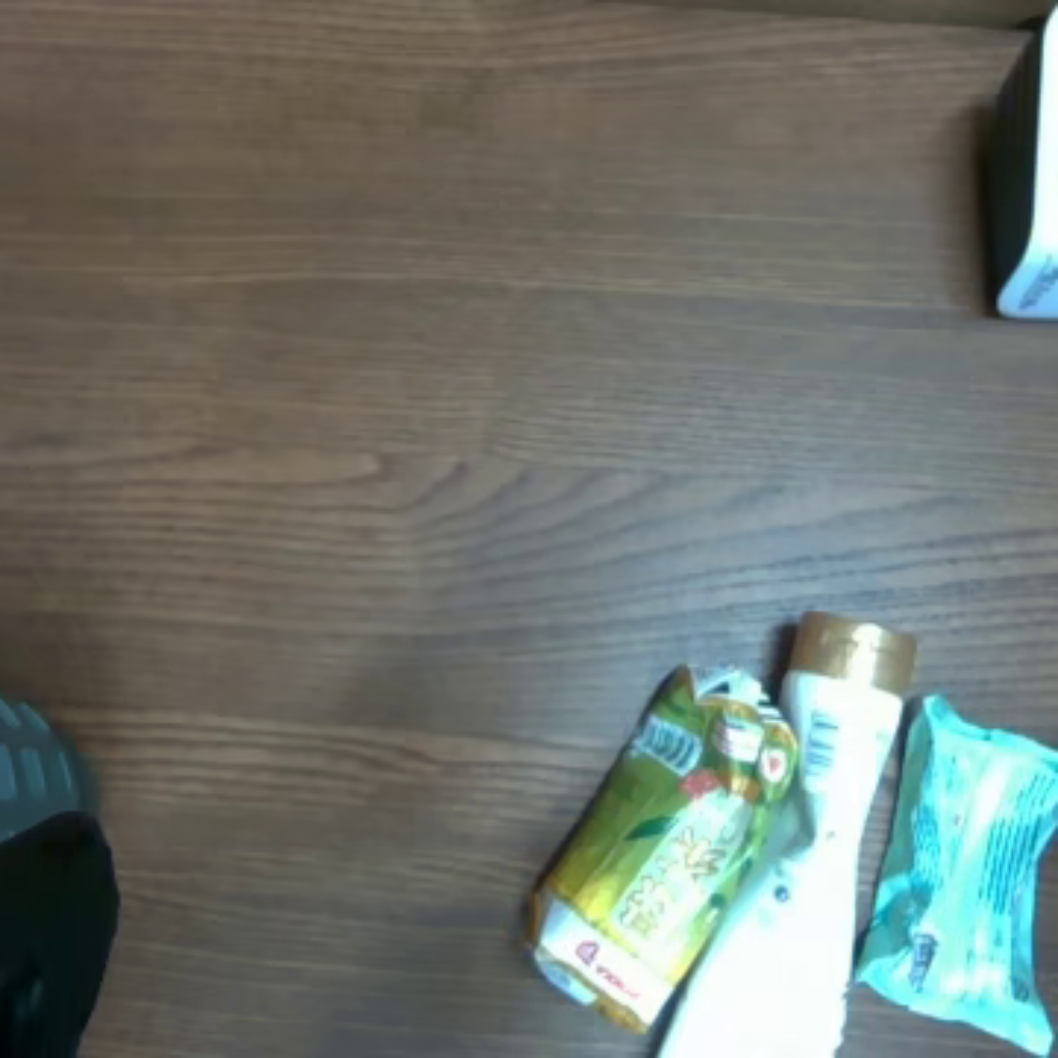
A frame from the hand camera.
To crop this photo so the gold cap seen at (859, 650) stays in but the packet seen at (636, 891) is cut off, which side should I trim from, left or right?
Left
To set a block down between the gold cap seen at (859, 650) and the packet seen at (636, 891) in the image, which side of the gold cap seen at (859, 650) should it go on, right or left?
Left
